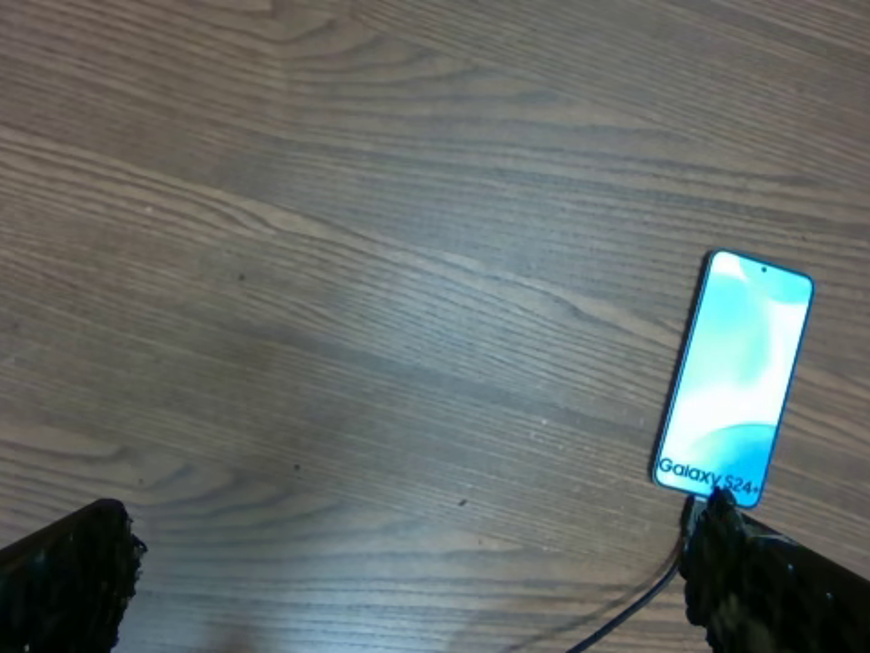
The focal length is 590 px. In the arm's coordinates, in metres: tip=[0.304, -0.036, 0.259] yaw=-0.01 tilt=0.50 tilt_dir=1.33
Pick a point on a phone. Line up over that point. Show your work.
Phone: pixel (753, 307)
Where the gripper would land: (365, 394)
Error right in the image ≈ 0.249 m
Error up in the image ≈ 0.057 m
Image right, in the arm's axes = (cos(yaw), sin(yaw)) = (cos(-0.01), sin(-0.01)) = (1.000, -0.010)
Image up, in the arm's axes = (-sin(yaw), cos(yaw)) = (0.010, 1.000)
Move = error right * image right + error up * image up = 0.249 * (1.000, -0.010) + 0.057 * (0.010, 1.000) = (0.250, 0.055) m
Goal = tip + move = (0.304, -0.036) + (0.250, 0.055) = (0.554, 0.019) m
Length of the move = sqrt(0.250^2 + 0.055^2) = 0.256 m
Lined up before moving (within 0.02 m)? 0.256 >= 0.02, so no
